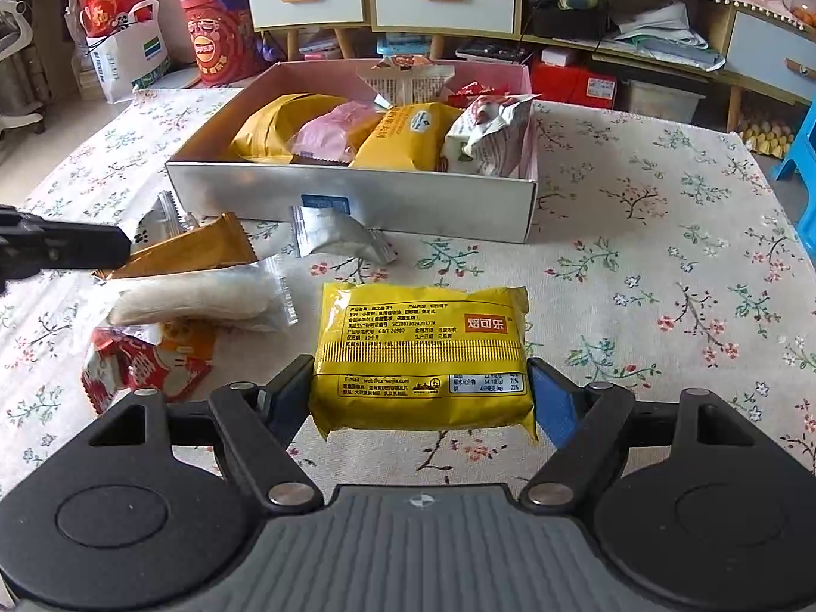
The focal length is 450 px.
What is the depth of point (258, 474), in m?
0.061
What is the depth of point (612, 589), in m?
0.036
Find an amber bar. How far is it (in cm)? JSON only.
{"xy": [195, 249], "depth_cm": 24.2}
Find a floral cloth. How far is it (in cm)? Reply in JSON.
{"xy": [661, 255], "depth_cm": 26.0}
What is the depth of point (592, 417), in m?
0.078
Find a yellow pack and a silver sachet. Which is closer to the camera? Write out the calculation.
Yellow pack: at (422, 356), depth ≈ 13.1 cm
Silver sachet: at (338, 234), depth ≈ 24.2 cm
Depths: 13.1 < 24.2
Answer: yellow pack
